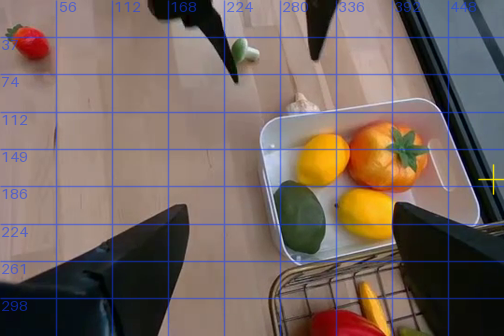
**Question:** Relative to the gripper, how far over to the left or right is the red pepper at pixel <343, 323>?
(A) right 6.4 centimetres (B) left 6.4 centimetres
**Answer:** (A) right 6.4 centimetres

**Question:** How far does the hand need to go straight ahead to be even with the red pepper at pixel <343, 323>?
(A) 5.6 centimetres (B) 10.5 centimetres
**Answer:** (B) 10.5 centimetres

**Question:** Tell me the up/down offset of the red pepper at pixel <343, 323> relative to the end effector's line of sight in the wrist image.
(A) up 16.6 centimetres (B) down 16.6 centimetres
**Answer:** (B) down 16.6 centimetres

